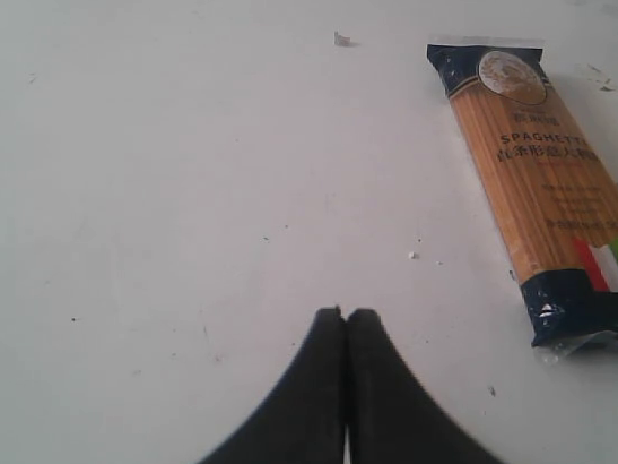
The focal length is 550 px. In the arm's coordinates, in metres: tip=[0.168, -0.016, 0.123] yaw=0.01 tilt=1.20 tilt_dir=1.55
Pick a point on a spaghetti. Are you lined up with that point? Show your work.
Spaghetti: at (556, 191)
Going straight down, the gripper lands: below the image
Offset right in the image ≈ 0.148 m
Offset up in the image ≈ 0.204 m
Image right, in the arm's axes = (cos(yaw), sin(yaw)) = (cos(0.01), sin(0.01)) = (1.000, 0.010)
Image up, in the arm's axes = (-sin(yaw), cos(yaw)) = (-0.010, 1.000)
Move = offset right × image right + offset up × image up = 0.148 × (1.000, 0.010) + 0.204 × (-0.010, 1.000) = (0.146, 0.205) m
Target = tip + move = (0.168, -0.016) + (0.146, 0.205) = (0.314, 0.189) m
Length of the move = √(0.146² + 0.205²) = 0.252 m
Lined up (within 0.02 m)? 0.252 ≥ 0.02, so no
